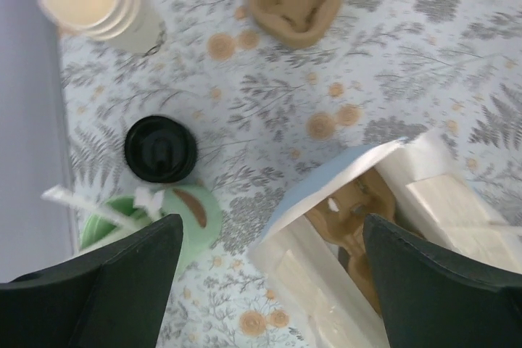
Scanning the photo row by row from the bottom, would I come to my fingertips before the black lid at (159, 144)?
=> yes
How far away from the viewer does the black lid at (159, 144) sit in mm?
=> 421 mm
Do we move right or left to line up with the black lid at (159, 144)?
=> left
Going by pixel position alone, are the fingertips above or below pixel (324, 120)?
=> below
